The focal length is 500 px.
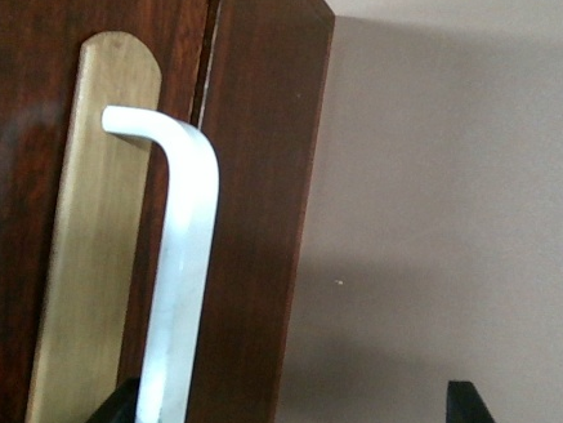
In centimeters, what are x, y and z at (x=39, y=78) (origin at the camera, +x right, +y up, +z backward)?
(-5.7, 3.2, -12.5)

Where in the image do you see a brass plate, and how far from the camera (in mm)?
(90, 277), 144 mm

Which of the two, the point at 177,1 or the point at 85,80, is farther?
the point at 177,1

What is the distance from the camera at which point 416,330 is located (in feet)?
0.822

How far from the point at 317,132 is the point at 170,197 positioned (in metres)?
0.167

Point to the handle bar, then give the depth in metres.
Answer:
(179, 290), 0.124 metres

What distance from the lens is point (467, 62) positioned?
24.8 centimetres

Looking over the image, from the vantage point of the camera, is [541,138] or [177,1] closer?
[177,1]

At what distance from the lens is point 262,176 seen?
0.230m

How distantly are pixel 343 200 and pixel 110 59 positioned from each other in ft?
0.520

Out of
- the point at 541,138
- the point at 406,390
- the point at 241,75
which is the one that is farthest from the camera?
the point at 406,390

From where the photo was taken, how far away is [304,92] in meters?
0.259

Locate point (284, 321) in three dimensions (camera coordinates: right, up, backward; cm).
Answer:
(0.2, -6.1, -27.7)

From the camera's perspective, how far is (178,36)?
6.57 inches

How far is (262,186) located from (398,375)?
12.1 centimetres

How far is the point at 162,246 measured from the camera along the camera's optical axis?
125mm

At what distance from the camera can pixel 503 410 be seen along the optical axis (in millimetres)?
230

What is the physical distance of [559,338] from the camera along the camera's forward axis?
221 mm

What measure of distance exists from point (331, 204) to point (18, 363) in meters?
0.178
